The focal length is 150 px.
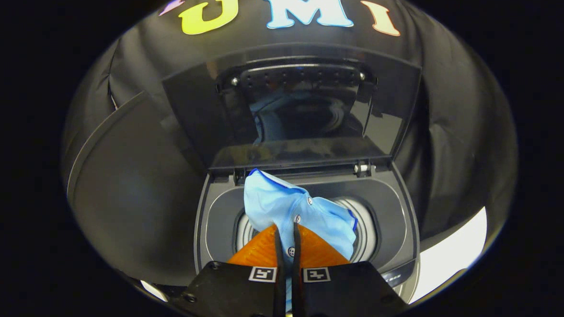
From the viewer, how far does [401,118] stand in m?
0.180

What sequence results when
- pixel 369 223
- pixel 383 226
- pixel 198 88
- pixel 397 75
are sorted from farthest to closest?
1. pixel 369 223
2. pixel 383 226
3. pixel 198 88
4. pixel 397 75

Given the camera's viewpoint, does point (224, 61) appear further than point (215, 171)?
No

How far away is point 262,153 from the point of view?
0.265 m

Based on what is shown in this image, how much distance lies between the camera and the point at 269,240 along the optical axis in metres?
0.104

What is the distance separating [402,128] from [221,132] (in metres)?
0.303

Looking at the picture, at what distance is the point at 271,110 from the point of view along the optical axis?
0.201 m

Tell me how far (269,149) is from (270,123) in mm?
57

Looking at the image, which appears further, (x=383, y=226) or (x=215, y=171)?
(x=215, y=171)

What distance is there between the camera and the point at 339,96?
0.569ft

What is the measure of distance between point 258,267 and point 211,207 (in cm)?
20.6

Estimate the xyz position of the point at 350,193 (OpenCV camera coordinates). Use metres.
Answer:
(0.135, 0.080, 0.281)

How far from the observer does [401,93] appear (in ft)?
0.479

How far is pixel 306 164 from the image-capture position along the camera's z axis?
10.93 inches

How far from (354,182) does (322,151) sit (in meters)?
0.090

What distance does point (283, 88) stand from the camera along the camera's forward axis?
17.2cm

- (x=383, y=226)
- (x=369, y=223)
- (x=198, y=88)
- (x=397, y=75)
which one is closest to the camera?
(x=397, y=75)

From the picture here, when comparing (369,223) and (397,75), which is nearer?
(397,75)

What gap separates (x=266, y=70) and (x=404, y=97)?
0.636ft

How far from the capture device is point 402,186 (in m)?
0.227

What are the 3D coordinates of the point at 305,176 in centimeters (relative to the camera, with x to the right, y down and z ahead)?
(4.3, 3.9, 28.9)

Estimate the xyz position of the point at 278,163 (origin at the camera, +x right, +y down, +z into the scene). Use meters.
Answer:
(-0.006, 0.010, 0.278)

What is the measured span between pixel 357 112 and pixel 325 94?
2.22 inches
